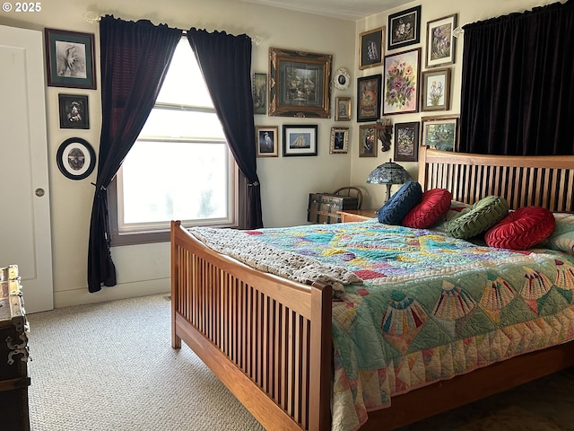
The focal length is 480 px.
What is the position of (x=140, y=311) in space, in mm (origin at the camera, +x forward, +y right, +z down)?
(3777, -1151, 750)

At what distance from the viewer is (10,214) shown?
3.53 metres

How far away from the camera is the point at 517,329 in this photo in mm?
2188

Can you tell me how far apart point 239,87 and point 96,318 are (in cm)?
227

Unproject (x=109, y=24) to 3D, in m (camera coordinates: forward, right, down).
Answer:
(3.73, -1.37, -1.48)

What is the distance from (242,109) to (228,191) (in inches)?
30.3

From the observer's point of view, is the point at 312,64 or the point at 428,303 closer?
the point at 428,303

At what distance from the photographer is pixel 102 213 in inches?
150

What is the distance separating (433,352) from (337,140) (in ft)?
10.9

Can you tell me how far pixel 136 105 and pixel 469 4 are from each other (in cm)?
275

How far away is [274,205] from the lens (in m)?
4.74

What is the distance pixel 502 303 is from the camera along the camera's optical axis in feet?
7.08

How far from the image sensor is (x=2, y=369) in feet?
5.31

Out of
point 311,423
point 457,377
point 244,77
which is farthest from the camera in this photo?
point 244,77

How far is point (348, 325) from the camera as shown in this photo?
5.65 ft

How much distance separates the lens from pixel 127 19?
12.6 feet

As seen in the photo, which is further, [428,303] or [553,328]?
[553,328]

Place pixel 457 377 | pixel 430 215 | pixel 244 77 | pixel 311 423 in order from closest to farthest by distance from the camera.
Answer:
pixel 311 423, pixel 457 377, pixel 430 215, pixel 244 77

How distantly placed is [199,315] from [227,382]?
1.63 ft

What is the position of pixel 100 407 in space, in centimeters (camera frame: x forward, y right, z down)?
(240, -93, 96)

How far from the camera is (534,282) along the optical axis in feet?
7.52

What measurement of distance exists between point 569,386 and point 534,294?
784 millimetres

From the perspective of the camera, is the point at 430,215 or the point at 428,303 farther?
the point at 430,215
